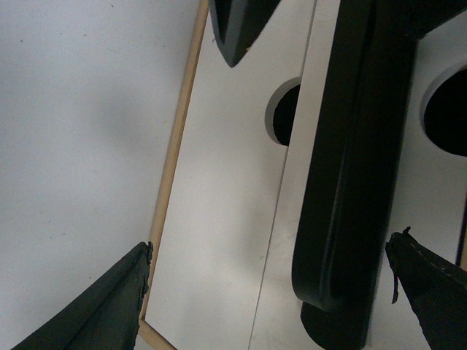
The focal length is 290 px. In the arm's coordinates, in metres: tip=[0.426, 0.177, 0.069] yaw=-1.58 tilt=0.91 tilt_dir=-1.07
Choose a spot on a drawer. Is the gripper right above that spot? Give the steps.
Drawer: at (416, 197)
Where the gripper would land: (74, 188)
Gap right in the image ≈ 0.052 m
Gap up in the image ≈ 0.013 m (as if seen from straight overhead; perspective puts the point's pixel below the landing spot)
Image right, in the arm's axes = (cos(yaw), sin(yaw)) = (cos(-1.58), sin(-1.58)) = (-0.009, -1.000)
Image up, in the arm's axes = (-sin(yaw), cos(yaw)) = (1.000, -0.009)
Move = gap right * image right + gap up * image up = 0.052 * (-0.009, -1.000) + 0.013 * (1.000, -0.009) = (0.013, -0.052) m
New position = tip + move = (0.426, 0.177) + (0.013, -0.052) = (0.439, 0.125) m
Distance to move = sqrt(0.013^2 + (-0.052)^2) = 0.054 m
Lined up (within 0.02 m)? 0.054 >= 0.02, so no
